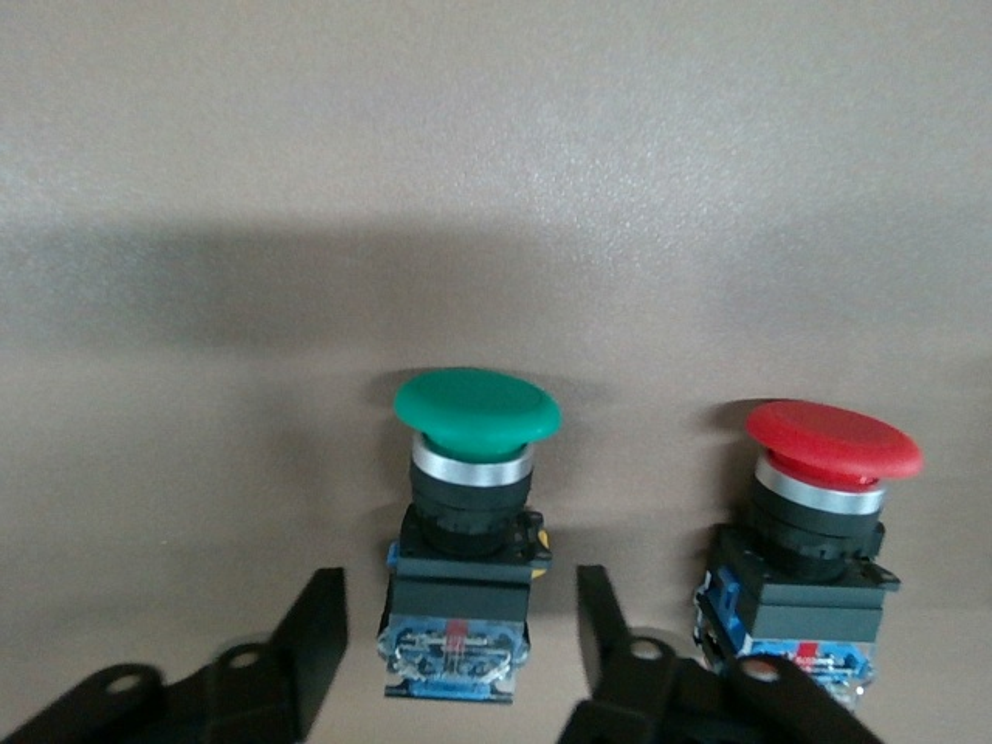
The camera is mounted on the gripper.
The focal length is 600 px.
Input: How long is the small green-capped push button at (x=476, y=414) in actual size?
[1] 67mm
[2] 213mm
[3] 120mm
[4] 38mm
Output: 4
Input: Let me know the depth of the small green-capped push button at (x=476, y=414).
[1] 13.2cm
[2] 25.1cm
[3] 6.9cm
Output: 1
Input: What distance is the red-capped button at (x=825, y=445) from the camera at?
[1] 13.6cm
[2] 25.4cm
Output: 1
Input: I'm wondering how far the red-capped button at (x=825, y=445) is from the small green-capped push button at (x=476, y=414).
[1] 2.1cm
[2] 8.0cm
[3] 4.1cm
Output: 2
